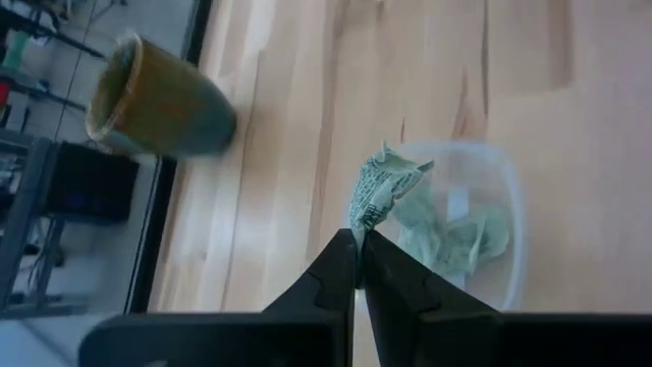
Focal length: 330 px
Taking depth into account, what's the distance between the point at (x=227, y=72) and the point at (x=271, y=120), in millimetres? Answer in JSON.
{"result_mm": 118}

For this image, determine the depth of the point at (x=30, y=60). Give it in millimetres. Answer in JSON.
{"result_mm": 3394}

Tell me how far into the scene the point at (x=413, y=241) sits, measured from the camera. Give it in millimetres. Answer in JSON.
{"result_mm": 191}

